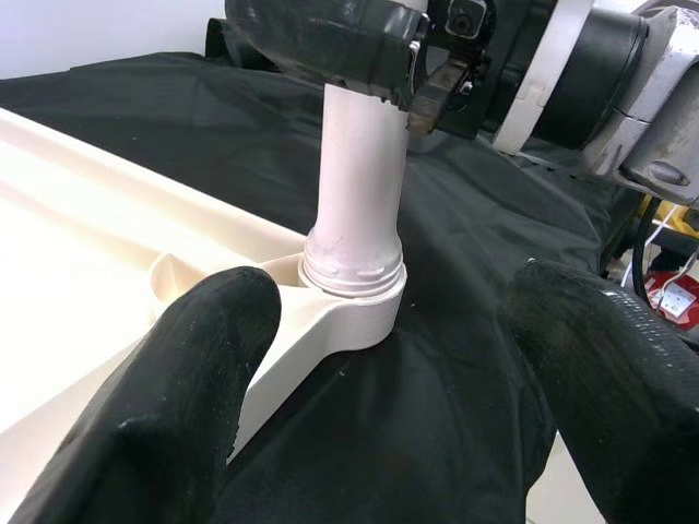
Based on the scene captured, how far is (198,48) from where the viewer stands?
2.240 ft

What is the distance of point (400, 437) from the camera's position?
0.593 feet

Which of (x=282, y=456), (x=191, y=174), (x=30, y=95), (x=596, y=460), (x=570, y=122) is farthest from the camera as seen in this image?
(x=30, y=95)

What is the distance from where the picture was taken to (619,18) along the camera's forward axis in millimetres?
123

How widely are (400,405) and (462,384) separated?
0.032 meters

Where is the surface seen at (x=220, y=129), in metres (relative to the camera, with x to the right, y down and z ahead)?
(-0.127, -0.126, 0.427)

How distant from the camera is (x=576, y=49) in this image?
123mm

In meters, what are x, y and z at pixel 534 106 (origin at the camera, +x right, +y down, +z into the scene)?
(0.055, -0.046, 0.133)

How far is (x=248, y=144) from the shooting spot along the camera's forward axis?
1.335 feet

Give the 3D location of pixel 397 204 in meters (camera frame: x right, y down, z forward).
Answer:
(0.021, -0.027, 0.213)

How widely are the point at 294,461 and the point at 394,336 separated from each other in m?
0.081

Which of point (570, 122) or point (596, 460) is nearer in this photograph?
point (596, 460)

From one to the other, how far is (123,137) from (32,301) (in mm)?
222

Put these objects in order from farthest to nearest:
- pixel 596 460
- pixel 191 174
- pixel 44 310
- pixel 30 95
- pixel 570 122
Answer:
pixel 30 95, pixel 191 174, pixel 44 310, pixel 570 122, pixel 596 460

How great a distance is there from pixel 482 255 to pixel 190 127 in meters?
0.303

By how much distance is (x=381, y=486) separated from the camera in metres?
0.164

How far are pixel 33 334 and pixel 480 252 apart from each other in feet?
0.828

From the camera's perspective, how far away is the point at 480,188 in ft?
1.198

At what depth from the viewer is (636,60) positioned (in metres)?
0.122

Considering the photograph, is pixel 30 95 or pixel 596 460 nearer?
pixel 596 460

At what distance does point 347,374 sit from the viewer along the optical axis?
0.207m

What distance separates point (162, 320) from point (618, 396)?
7.0cm

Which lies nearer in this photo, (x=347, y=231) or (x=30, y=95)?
(x=347, y=231)
